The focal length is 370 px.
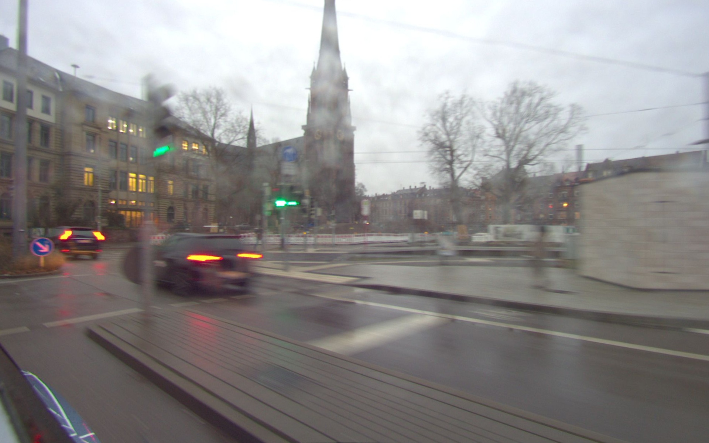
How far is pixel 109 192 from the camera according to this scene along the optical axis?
55135 mm

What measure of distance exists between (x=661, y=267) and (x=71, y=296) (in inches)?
539

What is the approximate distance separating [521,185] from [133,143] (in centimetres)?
5827

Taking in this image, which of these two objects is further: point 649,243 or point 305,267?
point 305,267

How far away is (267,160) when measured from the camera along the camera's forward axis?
52130mm

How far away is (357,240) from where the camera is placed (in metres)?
39.0

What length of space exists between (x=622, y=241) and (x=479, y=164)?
43.2 meters

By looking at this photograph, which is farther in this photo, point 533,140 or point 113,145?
point 113,145

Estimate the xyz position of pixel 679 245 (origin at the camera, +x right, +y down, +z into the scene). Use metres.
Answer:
(7.72, 0.57, 8.60)

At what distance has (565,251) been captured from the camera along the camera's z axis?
2270 cm

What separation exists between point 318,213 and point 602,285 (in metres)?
20.9

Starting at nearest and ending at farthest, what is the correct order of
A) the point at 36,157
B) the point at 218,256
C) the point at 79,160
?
the point at 218,256 → the point at 36,157 → the point at 79,160

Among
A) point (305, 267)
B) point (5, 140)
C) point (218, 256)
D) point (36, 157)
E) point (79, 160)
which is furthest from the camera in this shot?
point (79, 160)

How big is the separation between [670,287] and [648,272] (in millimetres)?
566

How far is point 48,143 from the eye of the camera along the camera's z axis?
48.4m

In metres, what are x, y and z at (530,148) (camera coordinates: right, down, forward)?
(24.96, -9.58, 50.65)

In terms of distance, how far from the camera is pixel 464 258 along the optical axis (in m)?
16.6

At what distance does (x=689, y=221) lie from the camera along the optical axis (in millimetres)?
8613

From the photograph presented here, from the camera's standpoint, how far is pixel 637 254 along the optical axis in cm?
886

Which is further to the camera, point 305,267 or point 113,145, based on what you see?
point 113,145

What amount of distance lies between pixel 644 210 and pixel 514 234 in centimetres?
2666

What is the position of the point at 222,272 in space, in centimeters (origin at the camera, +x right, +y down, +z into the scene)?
(-257, 103, 749)

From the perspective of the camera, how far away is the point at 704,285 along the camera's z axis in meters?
8.53
